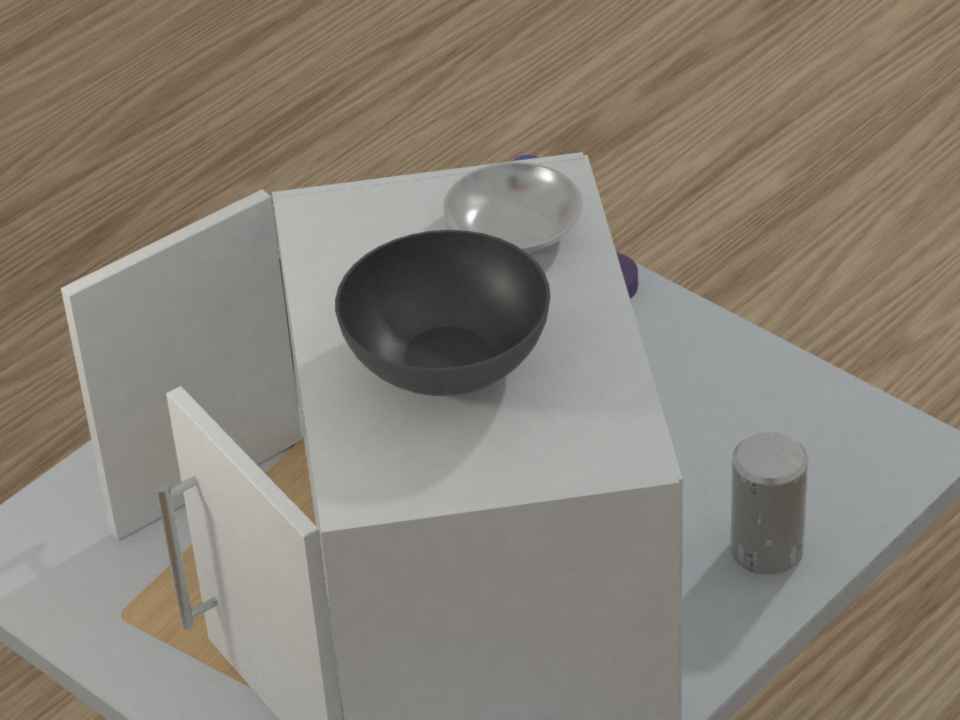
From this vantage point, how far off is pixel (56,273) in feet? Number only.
12.0
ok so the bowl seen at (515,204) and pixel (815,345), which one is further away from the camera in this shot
pixel (815,345)
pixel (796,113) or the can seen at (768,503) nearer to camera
can seen at (768,503)
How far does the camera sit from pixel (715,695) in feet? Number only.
7.4
